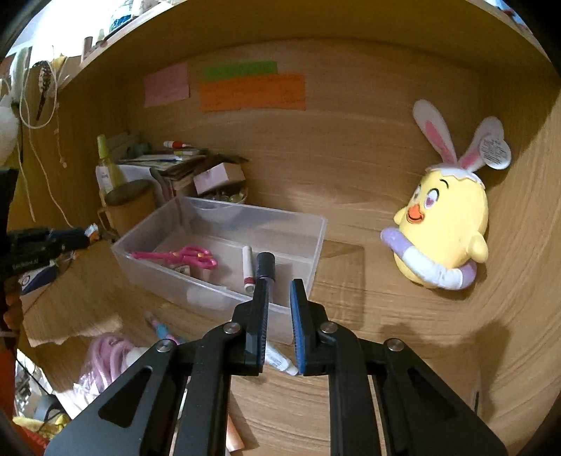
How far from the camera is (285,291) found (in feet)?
0.928

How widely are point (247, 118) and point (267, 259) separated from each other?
26.0 centimetres

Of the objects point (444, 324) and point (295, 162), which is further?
point (295, 162)

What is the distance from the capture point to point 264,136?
0.369 meters

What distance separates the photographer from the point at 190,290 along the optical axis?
21.3 centimetres

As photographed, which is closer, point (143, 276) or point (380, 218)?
point (143, 276)

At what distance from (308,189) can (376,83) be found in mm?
234

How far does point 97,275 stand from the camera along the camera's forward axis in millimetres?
287

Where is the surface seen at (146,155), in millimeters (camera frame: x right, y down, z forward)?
(-268, -158, 367)

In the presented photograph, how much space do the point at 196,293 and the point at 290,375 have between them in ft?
0.428

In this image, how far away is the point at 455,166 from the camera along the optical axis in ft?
0.695

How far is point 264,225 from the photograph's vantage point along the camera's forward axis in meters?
0.329

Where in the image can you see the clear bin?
(319, 238)

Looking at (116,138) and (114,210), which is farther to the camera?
(116,138)

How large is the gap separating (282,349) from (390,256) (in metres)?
0.241

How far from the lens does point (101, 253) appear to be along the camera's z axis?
1.103 ft

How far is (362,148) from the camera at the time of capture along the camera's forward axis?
0.325 metres

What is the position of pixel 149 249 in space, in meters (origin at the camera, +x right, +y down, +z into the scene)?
(-0.201, 0.027, 0.303)

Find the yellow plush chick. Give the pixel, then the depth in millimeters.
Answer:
(445, 228), 203 millimeters

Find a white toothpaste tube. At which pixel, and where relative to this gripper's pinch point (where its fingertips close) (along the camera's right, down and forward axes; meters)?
(280,361), offset (0.003, 0.091, 0.059)
